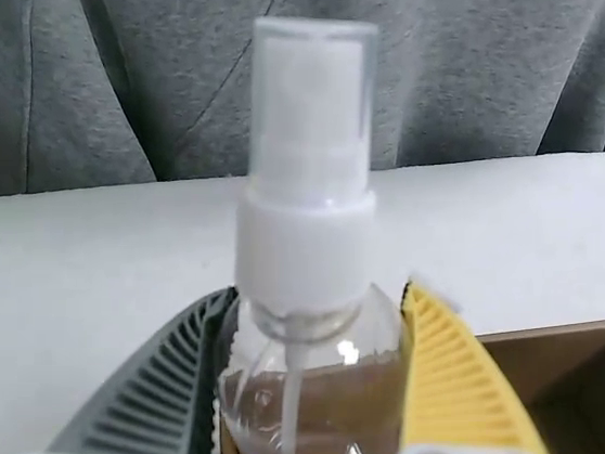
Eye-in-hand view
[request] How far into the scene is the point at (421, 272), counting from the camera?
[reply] 275 mm
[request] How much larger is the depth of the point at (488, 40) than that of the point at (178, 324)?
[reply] 208 mm
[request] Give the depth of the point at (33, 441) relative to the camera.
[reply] 187 mm
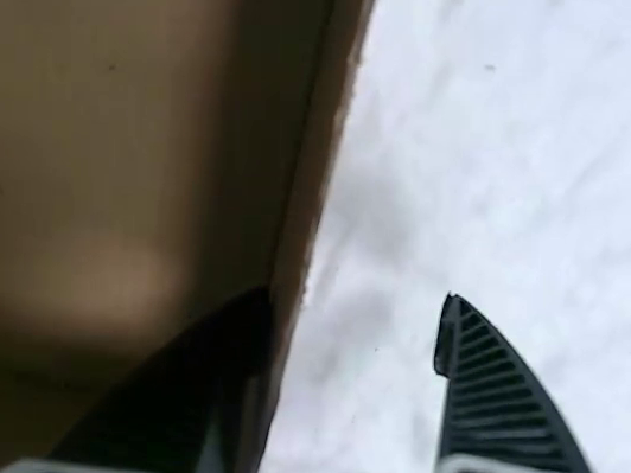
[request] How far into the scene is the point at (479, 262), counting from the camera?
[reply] 135 mm
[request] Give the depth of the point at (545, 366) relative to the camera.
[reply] 142 mm
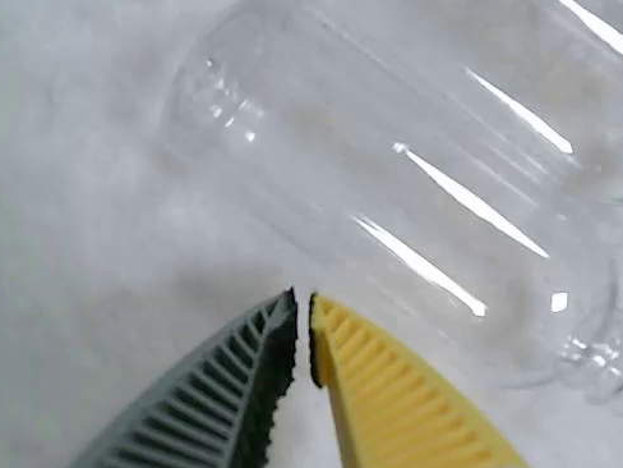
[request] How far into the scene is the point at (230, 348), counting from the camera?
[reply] 112 mm
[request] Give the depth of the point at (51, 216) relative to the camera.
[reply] 161 mm
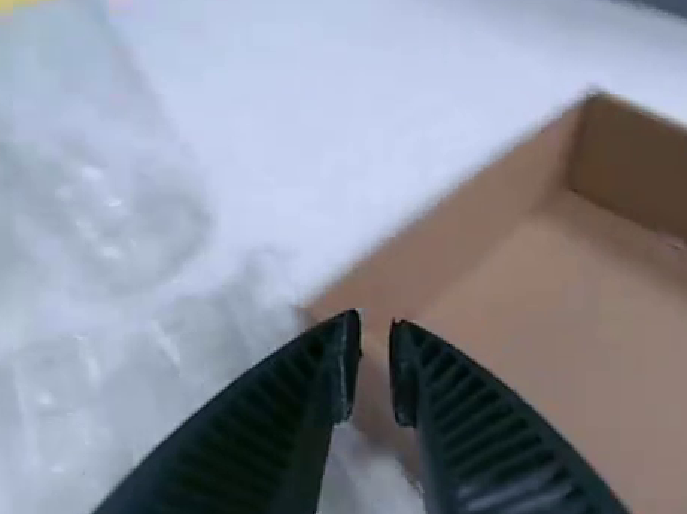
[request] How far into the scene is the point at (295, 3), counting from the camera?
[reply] 456 mm
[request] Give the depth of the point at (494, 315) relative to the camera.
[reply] 261 mm
